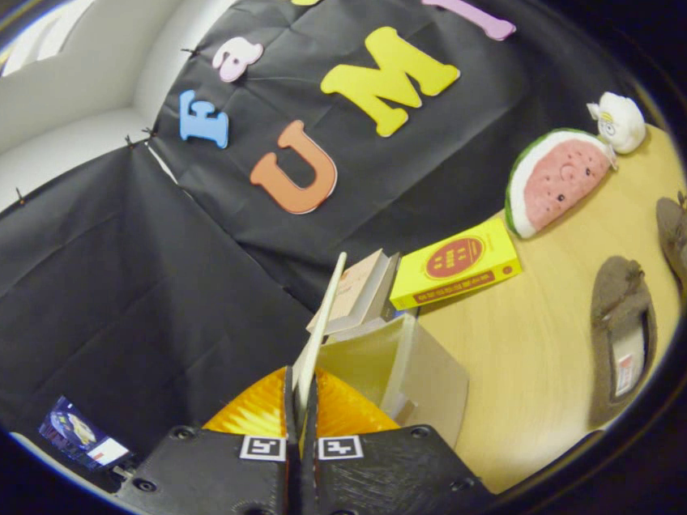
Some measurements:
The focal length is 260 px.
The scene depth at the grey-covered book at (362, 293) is 23 inches.
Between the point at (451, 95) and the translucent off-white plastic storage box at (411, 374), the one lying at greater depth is the point at (451, 95).
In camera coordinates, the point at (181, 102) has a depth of 32 inches.
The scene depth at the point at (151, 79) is 31 inches.
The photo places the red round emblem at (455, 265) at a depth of 19 inches.
